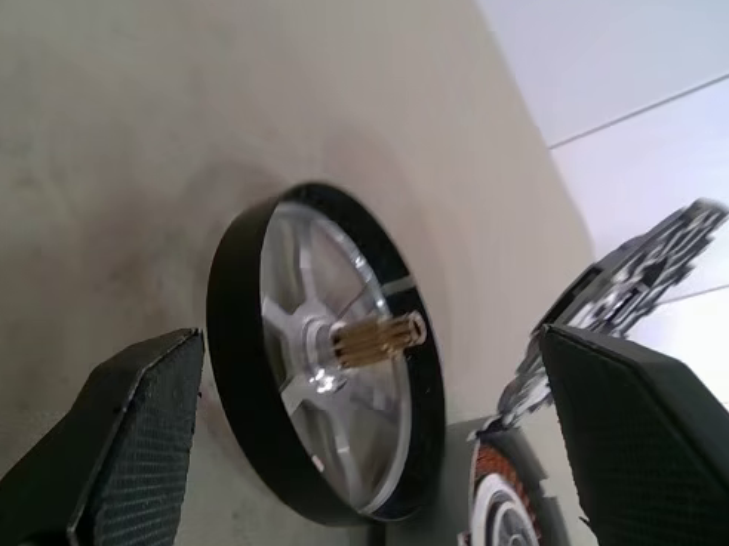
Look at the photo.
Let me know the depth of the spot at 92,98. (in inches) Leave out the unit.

4.7

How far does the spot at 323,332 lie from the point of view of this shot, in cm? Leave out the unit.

15.8

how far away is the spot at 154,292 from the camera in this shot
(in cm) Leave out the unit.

11.8

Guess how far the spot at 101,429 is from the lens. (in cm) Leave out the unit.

6.4

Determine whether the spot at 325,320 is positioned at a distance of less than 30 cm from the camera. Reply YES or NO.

YES

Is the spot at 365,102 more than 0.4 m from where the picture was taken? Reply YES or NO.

NO

